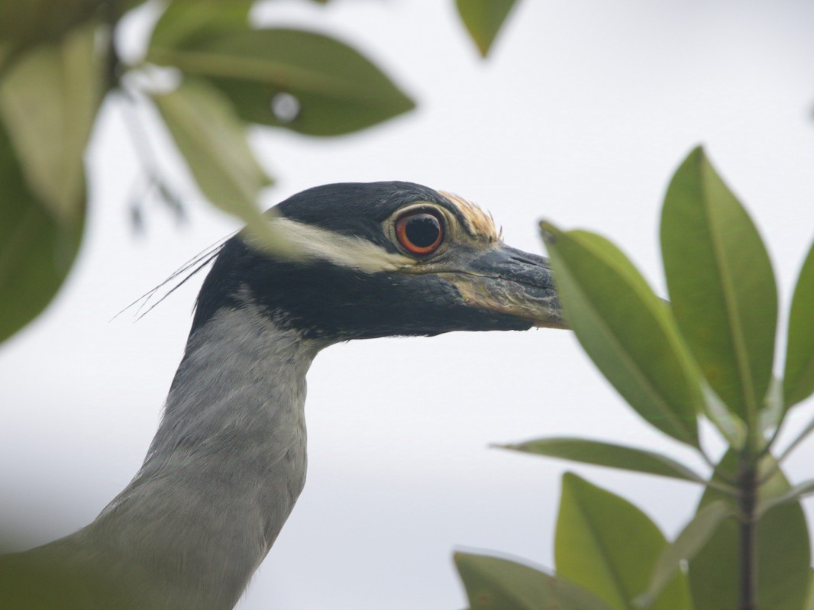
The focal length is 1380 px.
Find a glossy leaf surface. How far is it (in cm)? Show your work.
Position in the image: (719, 285)
Endpoints: (689, 156), (752, 420)
Apparent size = sqrt((752 - 689)^2 + (420 - 156)^2) = 271 px
Real size: about 9.3 cm
Distance from the camera = focal length * real size / apparent size = 1380 * 9.3 / 271 = 47.4 cm
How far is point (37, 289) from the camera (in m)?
0.44
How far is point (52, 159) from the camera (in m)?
0.39
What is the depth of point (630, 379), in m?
0.47
